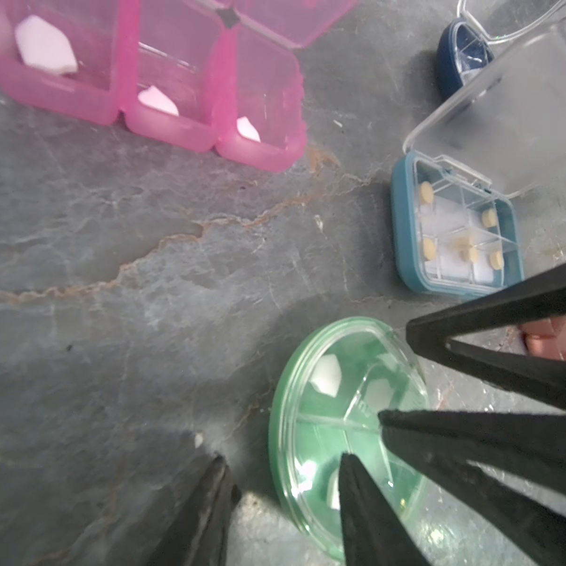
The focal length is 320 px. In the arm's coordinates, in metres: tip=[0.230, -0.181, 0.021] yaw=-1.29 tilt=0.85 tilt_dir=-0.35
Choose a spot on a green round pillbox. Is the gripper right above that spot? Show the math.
Green round pillbox: at (323, 426)
Going straight down, the gripper lands at: (278, 463)
Error right in the picture ≈ 0.025 m
Error up in the picture ≈ 0.006 m
Picture right, in the arm's axes = (cos(yaw), sin(yaw)) = (cos(-1.29), sin(-1.29)) = (0.277, -0.961)
Picture up, in the arm's axes = (-sin(yaw), cos(yaw)) = (0.961, 0.277)
Move = error right × picture right + error up × picture up = 0.025 × (0.277, -0.961) + 0.006 × (0.961, 0.277) = (0.013, -0.022) m
Goal = tip + move = (0.230, -0.181) + (0.013, -0.022) = (0.243, -0.203) m
Length of the move = √(0.013² + (-0.022)²) = 0.026 m
Lined up (within 0.02 m)? 0.026 ≥ 0.02, so no
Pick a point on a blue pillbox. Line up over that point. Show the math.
Blue pillbox: at (457, 230)
Going straight down, the gripper lands at: (278, 463)
Error right in the picture ≈ 0.131 m
Error up in the picture ≈ 0.098 m
Picture right, in the arm's axes = (cos(yaw), sin(yaw)) = (cos(-1.29), sin(-1.29)) = (0.277, -0.961)
Picture up, in the arm's axes = (-sin(yaw), cos(yaw)) = (0.961, 0.277)
Move = error right × picture right + error up × picture up = 0.131 × (0.277, -0.961) + 0.098 × (0.961, 0.277) = (0.130, -0.099) m
Goal = tip + move = (0.230, -0.181) + (0.130, -0.099) = (0.360, -0.280) m
Length of the move = √(0.130² + (-0.099)²) = 0.163 m
Lined up to begin with (within 0.02 m)? 0.163 ≥ 0.02, so no
